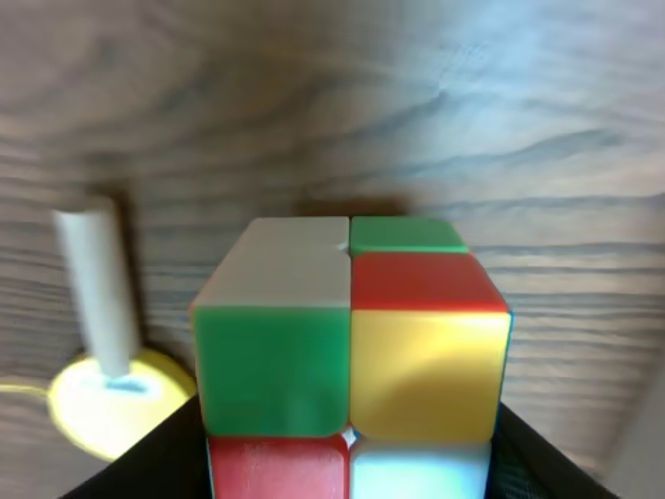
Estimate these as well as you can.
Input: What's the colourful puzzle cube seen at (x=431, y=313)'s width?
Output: 2.3 cm, roughly.
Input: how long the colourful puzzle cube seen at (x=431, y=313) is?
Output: Estimated 3.2 cm.
